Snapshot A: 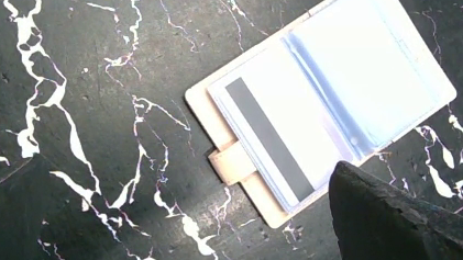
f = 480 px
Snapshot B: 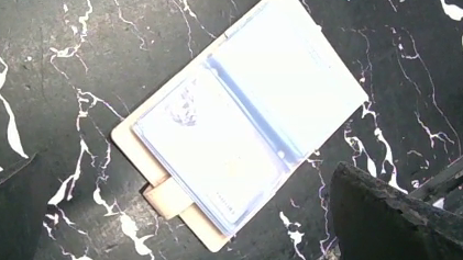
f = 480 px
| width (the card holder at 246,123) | 100 mm. |
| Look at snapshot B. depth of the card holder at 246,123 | 310 mm. |
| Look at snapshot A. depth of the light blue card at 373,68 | 312 mm. |
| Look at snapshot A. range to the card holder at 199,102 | 299 mm. |
